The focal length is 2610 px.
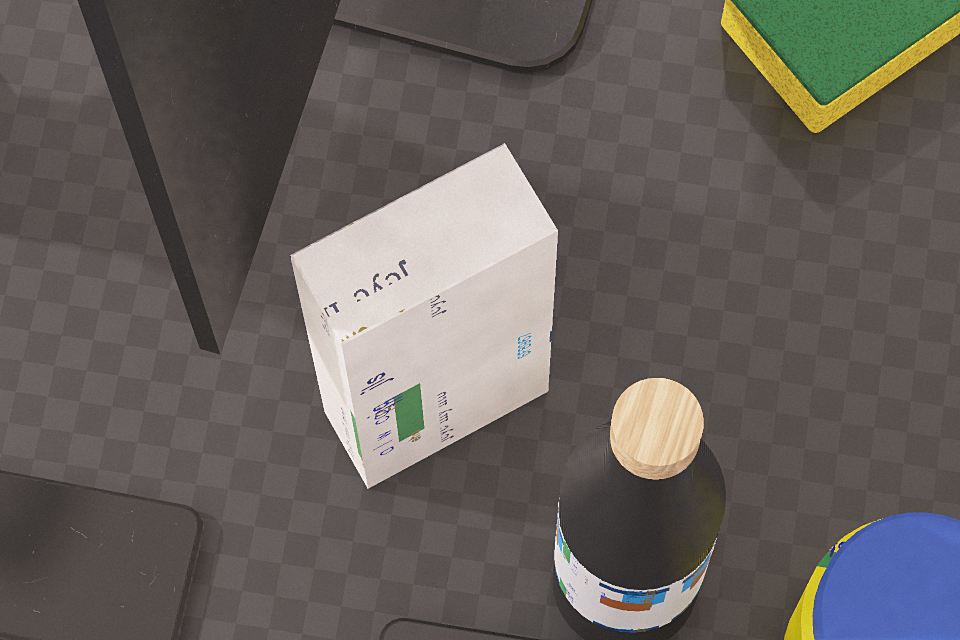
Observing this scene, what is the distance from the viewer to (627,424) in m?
0.853

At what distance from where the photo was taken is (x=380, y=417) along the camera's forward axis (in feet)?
3.293

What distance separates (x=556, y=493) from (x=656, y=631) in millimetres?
82

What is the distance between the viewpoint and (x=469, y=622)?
106.7 centimetres

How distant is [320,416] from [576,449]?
0.183 metres

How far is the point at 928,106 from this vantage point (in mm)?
1139

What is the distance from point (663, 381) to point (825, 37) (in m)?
0.301

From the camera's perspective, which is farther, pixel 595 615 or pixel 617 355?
pixel 617 355

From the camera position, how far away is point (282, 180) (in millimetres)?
1130

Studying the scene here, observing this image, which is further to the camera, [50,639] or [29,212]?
[29,212]

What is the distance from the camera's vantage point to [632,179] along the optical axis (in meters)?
1.129

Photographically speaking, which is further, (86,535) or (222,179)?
(86,535)

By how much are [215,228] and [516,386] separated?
8.25 inches

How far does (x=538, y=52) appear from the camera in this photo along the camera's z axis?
1138mm

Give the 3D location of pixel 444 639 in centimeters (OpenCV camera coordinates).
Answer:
(-1.4, 12.9, 105.7)

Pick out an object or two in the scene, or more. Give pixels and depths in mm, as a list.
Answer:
- box (431, 313): 924 mm

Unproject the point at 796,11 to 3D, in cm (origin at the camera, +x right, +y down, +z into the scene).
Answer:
(13.5, -13.2, 111.4)

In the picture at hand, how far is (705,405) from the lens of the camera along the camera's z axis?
3.597 ft
